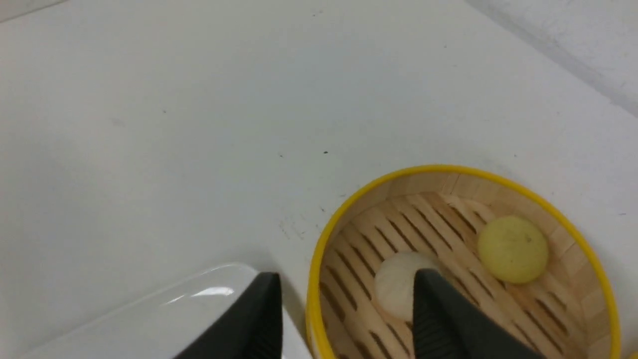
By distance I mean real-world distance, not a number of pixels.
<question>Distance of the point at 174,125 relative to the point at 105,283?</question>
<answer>0.193 m</answer>
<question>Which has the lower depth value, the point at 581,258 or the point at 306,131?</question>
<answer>the point at 581,258</answer>
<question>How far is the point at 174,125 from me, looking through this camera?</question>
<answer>0.510 m</answer>
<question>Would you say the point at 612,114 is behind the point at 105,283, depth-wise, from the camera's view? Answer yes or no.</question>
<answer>yes</answer>
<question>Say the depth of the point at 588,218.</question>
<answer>0.446 m</answer>
